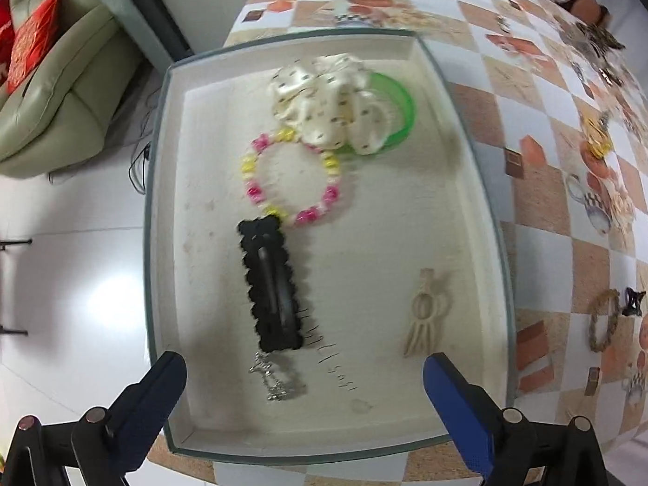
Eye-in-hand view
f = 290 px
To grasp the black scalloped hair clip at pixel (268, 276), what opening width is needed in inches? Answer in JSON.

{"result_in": 1.1}

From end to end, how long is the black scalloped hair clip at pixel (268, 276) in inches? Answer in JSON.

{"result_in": 3.1}

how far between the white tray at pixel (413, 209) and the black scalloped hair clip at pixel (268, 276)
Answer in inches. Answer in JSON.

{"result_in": 4.0}

